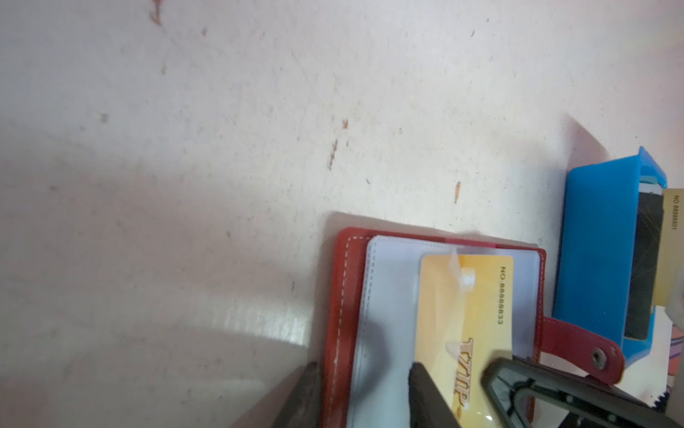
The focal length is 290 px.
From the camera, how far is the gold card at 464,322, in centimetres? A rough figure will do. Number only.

12

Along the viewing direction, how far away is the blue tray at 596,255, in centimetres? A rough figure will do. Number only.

17

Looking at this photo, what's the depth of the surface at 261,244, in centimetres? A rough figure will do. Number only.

9

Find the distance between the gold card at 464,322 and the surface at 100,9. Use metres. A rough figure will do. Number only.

0.14

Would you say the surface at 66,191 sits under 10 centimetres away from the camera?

yes

